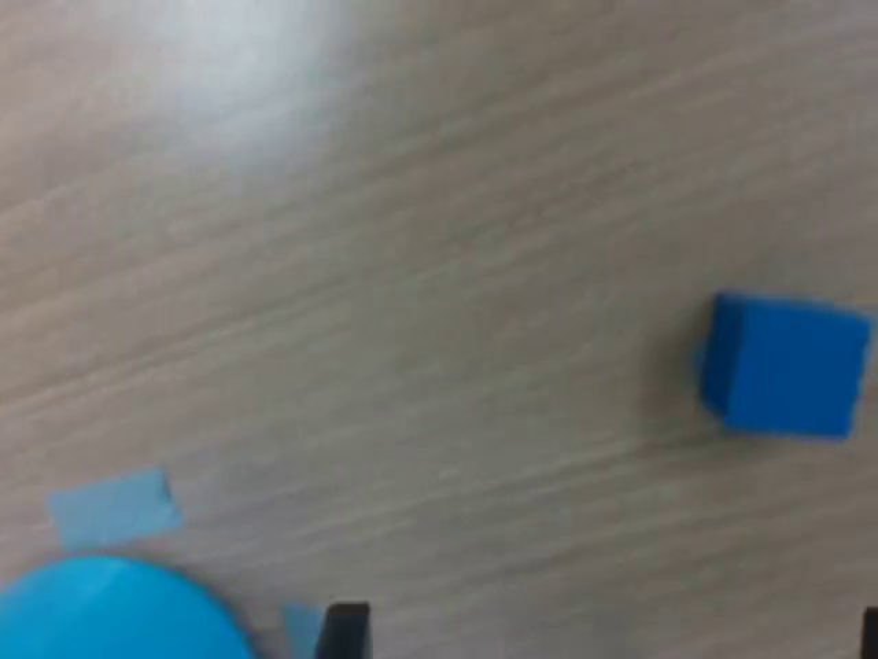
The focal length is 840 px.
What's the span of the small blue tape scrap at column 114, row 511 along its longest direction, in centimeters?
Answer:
3.2 cm
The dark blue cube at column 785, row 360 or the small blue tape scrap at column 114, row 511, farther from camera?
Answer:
The small blue tape scrap
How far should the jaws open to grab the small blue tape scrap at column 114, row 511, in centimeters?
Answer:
1.8 cm
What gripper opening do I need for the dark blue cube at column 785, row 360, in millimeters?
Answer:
33 mm
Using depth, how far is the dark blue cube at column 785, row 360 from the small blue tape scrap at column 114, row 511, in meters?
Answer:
0.166 m
